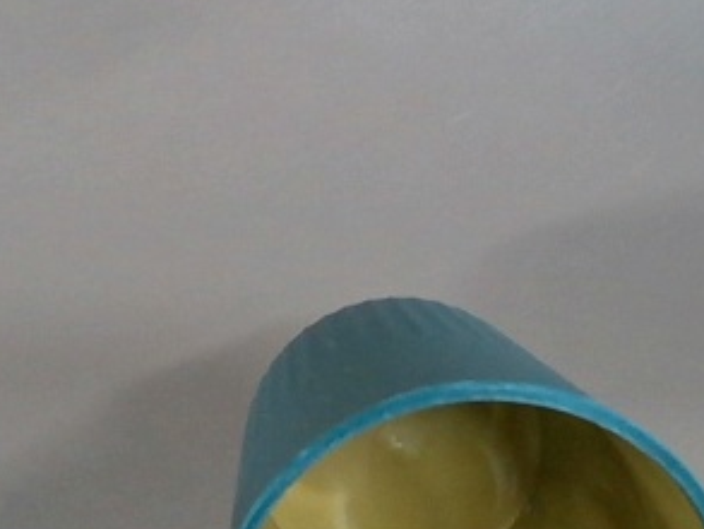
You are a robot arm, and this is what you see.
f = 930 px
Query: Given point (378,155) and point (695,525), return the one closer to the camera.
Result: Point (695,525).
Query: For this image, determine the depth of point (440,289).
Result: 35.1cm.
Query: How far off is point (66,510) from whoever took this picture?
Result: 35.8cm.
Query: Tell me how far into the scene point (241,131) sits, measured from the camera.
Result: 33.6cm.
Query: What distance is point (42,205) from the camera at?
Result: 33.7cm.
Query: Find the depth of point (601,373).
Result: 36.0cm.
